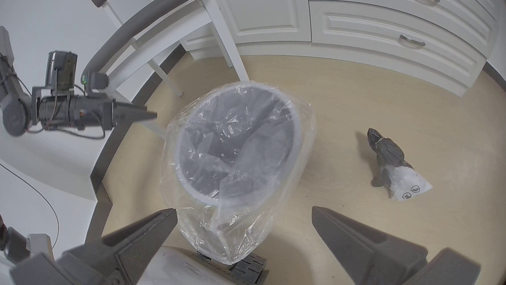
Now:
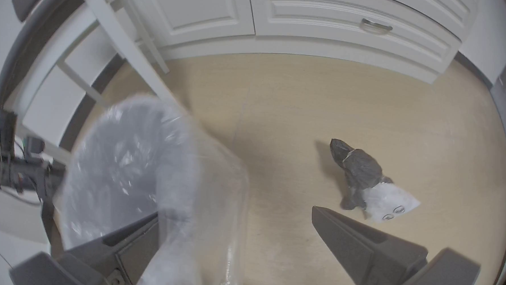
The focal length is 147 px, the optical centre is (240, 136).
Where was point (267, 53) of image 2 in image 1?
[320, 58]
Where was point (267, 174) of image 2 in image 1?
[317, 152]
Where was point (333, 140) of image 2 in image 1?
[369, 129]
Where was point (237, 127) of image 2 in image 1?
hidden
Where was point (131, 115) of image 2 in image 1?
[246, 91]
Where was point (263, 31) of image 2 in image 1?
[318, 39]
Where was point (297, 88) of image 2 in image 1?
[344, 89]
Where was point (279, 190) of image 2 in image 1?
[325, 164]
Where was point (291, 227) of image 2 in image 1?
[332, 194]
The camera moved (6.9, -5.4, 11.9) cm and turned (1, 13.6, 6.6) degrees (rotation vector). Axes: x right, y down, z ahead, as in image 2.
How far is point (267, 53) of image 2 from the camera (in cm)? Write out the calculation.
Match in image 1: (320, 58)
Lens distortion: too large to triangulate
Depth by eye: about 52.8 cm
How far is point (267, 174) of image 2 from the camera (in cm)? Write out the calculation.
Match in image 1: (317, 152)
Lens distortion: too large to triangulate
Depth by eye: about 33.0 cm
